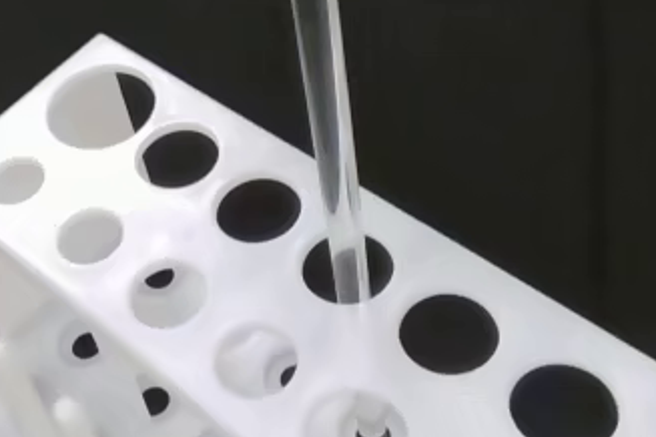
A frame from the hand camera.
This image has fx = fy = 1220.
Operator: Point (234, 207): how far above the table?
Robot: It's 8.2 cm up.
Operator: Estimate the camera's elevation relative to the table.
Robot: The camera is at 33.6 cm.
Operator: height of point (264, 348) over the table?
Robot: Its height is 8.4 cm.
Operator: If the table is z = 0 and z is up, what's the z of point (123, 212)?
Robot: It's 9.0 cm up.
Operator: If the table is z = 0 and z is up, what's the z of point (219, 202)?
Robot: It's 8.8 cm up.
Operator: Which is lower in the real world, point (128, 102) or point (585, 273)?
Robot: It's point (585, 273).
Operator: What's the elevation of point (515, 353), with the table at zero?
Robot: It's 9.2 cm up.
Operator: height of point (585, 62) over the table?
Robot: Its height is 0.0 cm.
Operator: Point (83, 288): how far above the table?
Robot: Its height is 9.0 cm.
